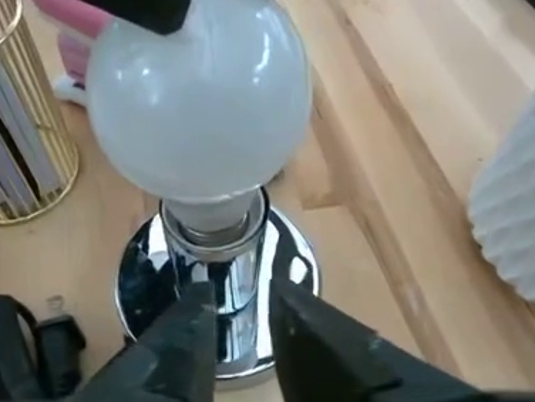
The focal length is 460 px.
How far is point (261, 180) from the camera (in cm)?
11.7
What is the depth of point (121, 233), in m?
0.250
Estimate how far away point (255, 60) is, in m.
0.101
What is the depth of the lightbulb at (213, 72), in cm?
10.9
